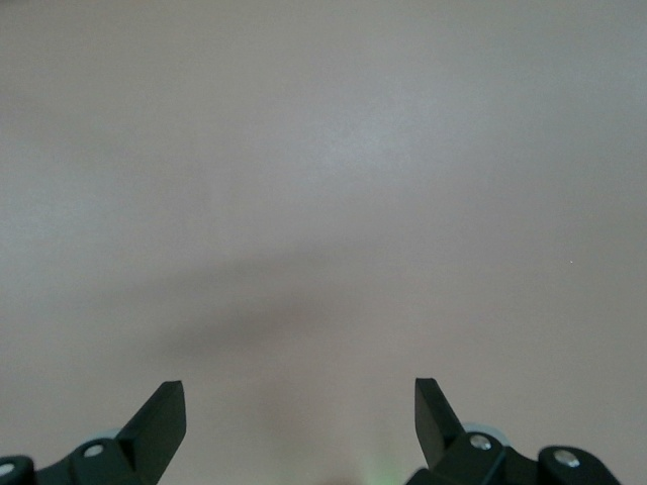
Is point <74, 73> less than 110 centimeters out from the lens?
Yep
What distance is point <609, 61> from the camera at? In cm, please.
59.8
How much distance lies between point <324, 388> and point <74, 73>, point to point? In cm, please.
65.2
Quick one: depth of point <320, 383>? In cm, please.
68.7
